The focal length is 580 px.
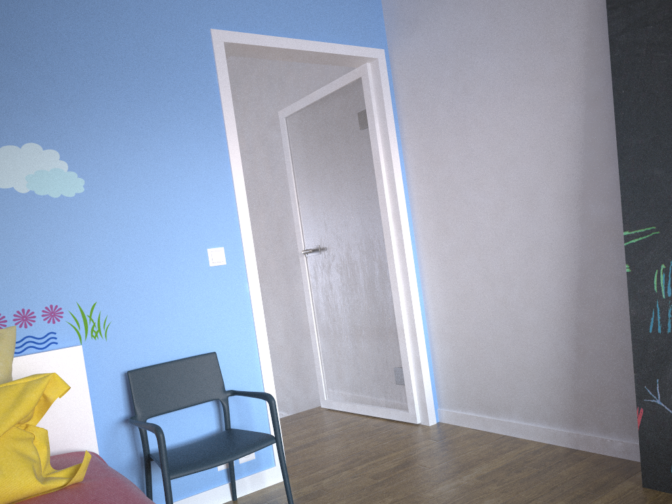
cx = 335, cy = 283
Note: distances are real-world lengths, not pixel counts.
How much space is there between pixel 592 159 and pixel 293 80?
7.83ft

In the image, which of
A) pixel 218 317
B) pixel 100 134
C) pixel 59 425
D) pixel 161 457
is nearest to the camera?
pixel 161 457

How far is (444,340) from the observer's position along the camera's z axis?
10.6ft

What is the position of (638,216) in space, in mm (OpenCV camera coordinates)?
(1101, -244, 2116)

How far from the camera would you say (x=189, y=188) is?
2577mm

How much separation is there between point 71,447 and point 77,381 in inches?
9.6

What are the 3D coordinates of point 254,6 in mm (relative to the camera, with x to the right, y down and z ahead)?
(-395, -1343, 2810)

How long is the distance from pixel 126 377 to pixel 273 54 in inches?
68.0

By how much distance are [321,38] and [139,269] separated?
154 cm

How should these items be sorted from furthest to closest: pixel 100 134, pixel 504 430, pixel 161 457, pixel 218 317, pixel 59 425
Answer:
pixel 504 430
pixel 218 317
pixel 100 134
pixel 59 425
pixel 161 457

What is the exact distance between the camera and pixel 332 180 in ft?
12.0

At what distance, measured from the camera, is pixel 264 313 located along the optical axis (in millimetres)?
4969

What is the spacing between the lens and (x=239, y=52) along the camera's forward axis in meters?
2.85

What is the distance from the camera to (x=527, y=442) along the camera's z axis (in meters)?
2.78

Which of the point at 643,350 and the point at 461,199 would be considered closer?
the point at 643,350

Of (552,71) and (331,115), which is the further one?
(331,115)

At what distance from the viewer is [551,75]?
2.47 m

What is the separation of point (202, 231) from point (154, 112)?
0.55 meters

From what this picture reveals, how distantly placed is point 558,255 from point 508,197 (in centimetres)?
37

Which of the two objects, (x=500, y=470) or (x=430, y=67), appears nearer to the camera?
(x=500, y=470)

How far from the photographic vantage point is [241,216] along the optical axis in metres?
2.70

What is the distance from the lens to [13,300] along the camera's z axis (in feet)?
7.12

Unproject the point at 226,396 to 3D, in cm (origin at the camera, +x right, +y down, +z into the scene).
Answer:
(-48, 49, 253)
